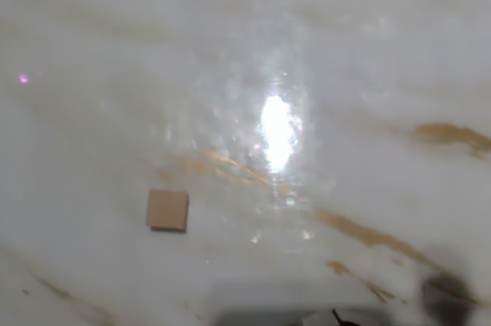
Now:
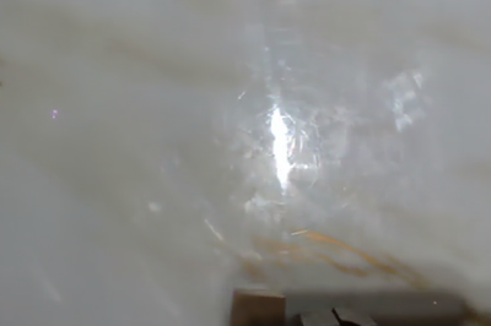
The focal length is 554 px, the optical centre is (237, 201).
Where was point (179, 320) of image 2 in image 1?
[112, 213]
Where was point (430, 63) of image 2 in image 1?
[300, 33]
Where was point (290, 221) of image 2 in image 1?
[196, 143]
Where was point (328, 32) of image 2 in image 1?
[229, 7]
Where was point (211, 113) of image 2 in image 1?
[141, 62]
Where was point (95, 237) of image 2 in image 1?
[51, 150]
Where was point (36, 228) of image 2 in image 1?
[6, 142]
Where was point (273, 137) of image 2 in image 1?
[186, 82]
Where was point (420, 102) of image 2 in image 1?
[292, 61]
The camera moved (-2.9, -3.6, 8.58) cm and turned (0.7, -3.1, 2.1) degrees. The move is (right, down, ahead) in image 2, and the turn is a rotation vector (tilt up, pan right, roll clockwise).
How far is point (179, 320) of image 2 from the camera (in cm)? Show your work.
In image 1: (112, 213)
Lens distortion: small
Without the rotation = (112, 213) rotated by (-0.7, 3.1, -2.1) degrees = (144, 224)
Parallax in y = 224 - 320 = -96 px
Pixels from centre = 224 - 201 = 23 px
Depth = (focal length * move down - pixels from centre * move ahead) / parallax = (554 * (-3.6) - 23 * 8.58) / (-96) = (-1994.4 - 197.34) / (-96) = -2191.74 / (-96) = 22.8 cm
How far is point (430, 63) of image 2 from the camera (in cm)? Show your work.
In image 1: (300, 33)
Lens distortion: small
Without the rotation = (300, 33) rotated by (-0.7, 3.1, -2.1) degrees = (324, 36)
Parallax in x = 324 - 430 = -106 px
Pixels from centre = 324 - 237 = 87 px
Depth = (focal length * move right - pixels from centre * move ahead) / parallax = (554 * (-2.9) - 87 * 8.58) / (-106) = (-1606.6 - 746.46) / (-106) = -2353.06 / (-106) = 22.2 cm
